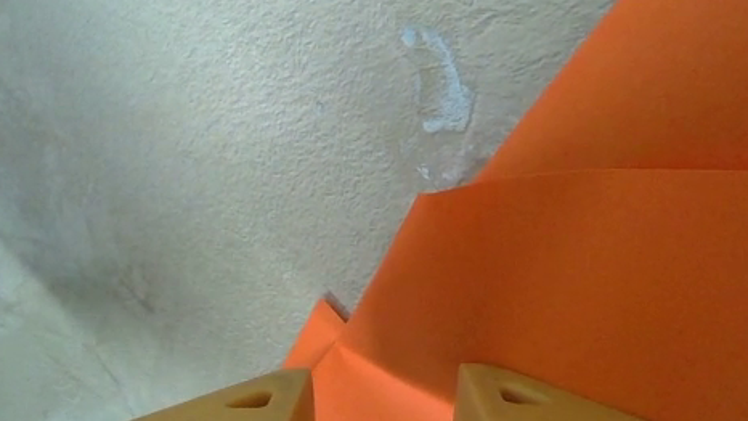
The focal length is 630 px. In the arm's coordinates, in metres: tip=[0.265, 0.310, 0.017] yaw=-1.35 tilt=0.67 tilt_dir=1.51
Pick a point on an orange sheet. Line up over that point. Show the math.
Orange sheet: pixel (674, 246)
Spot straight below the gripper: (404, 382)
Error right in the picture ≈ 0.036 m
Error up in the picture ≈ 0.034 m
Picture right, in the arm's axes = (cos(yaw), sin(yaw)) = (cos(-1.35), sin(-1.35)) = (0.219, -0.976)
Picture up, in the arm's axes = (-sin(yaw), cos(yaw)) = (0.976, 0.219)
Move = error right × picture right + error up × picture up = 0.036 × (0.219, -0.976) + 0.034 × (0.976, 0.219) = (0.041, -0.028) m
Goal = tip + move = (0.265, 0.310) + (0.041, -0.028) = (0.306, 0.282) m
Length of the move = √(0.041² + (-0.028)²) = 0.050 m
Lined up before moving (within 0.02 m)? 0.050 ≥ 0.02, so no
